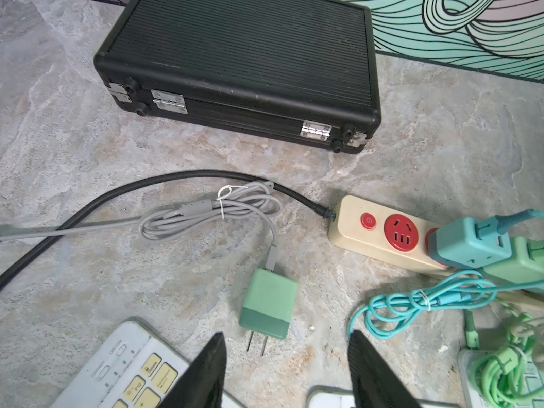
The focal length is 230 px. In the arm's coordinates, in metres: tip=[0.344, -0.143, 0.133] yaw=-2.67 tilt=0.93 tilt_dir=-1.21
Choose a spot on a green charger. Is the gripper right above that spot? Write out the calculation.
Green charger: pixel (269, 307)
Where the gripper would land: (270, 332)
Offset right in the picture ≈ -0.001 m
Offset up in the picture ≈ 0.018 m
Picture right, in the arm's axes = (cos(yaw), sin(yaw)) = (cos(-2.67), sin(-2.67)) = (-0.891, -0.454)
Picture up, in the arm's axes = (-sin(yaw), cos(yaw)) = (0.454, -0.891)
Move = offset right × picture right + offset up × picture up = -0.001 × (-0.891, -0.454) + 0.018 × (0.454, -0.891) = (0.009, -0.016) m
New position = tip + move = (0.344, -0.143) + (0.009, -0.016) = (0.353, -0.159) m
Distance to move = √(0.009² + (-0.016)²) = 0.018 m
Lined up (within 0.02 m)? 0.018 < 0.02, so yes
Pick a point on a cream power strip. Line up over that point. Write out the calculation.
Cream power strip: pixel (350, 230)
Where the gripper would land: (270, 332)
Offset right in the picture ≈ 0.078 m
Offset up in the picture ≈ 0.086 m
Picture right, in the arm's axes = (cos(yaw), sin(yaw)) = (cos(-2.67), sin(-2.67)) = (-0.891, -0.454)
Picture up, in the arm's axes = (-sin(yaw), cos(yaw)) = (0.454, -0.891)
Move = offset right × picture right + offset up × picture up = 0.078 × (-0.891, -0.454) + 0.086 × (0.454, -0.891) = (-0.030, -0.112) m
New position = tip + move = (0.344, -0.143) + (-0.030, -0.112) = (0.314, -0.255) m
Distance to move = √((-0.030)² + (-0.112)²) = 0.116 m
Lined up to begin with (within 0.02 m)? 0.116 ≥ 0.02, so no
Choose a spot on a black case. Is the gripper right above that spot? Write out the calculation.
Black case: pixel (244, 63)
Where the gripper would land: (270, 332)
Offset right in the picture ≈ -0.037 m
Offset up in the picture ≈ 0.247 m
Picture right, in the arm's axes = (cos(yaw), sin(yaw)) = (cos(-2.67), sin(-2.67)) = (-0.891, -0.454)
Picture up, in the arm's axes = (-sin(yaw), cos(yaw)) = (0.454, -0.891)
Move = offset right × picture right + offset up × picture up = -0.037 × (-0.891, -0.454) + 0.247 × (0.454, -0.891) = (0.145, -0.203) m
New position = tip + move = (0.344, -0.143) + (0.145, -0.203) = (0.489, -0.346) m
Distance to move = √(0.145² + (-0.203)²) = 0.249 m
Lined up (within 0.02 m)? 0.249 ≥ 0.02, so no
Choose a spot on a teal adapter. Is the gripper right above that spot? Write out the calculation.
Teal adapter: pixel (467, 243)
Where the gripper would land: (270, 332)
Offset right in the picture ≈ 0.157 m
Offset up in the picture ≈ 0.060 m
Picture right, in the arm's axes = (cos(yaw), sin(yaw)) = (cos(-2.67), sin(-2.67)) = (-0.891, -0.454)
Picture up, in the arm's axes = (-sin(yaw), cos(yaw)) = (0.454, -0.891)
Move = offset right × picture right + offset up × picture up = 0.157 × (-0.891, -0.454) + 0.060 × (0.454, -0.891) = (-0.113, -0.125) m
New position = tip + move = (0.344, -0.143) + (-0.113, -0.125) = (0.231, -0.268) m
Distance to move = √((-0.113)² + (-0.125)²) = 0.169 m
Lined up (within 0.02 m)? 0.169 ≥ 0.02, so no
